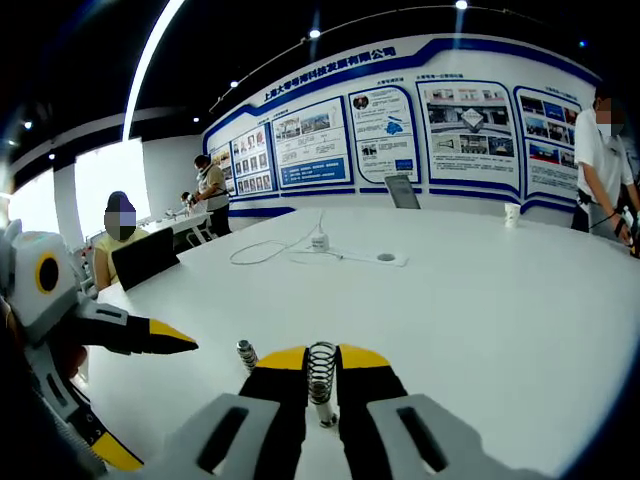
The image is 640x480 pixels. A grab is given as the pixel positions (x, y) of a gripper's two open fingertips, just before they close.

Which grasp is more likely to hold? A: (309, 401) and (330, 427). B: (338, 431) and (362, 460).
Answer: A

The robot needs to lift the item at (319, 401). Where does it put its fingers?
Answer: [[301, 418], [346, 404]]

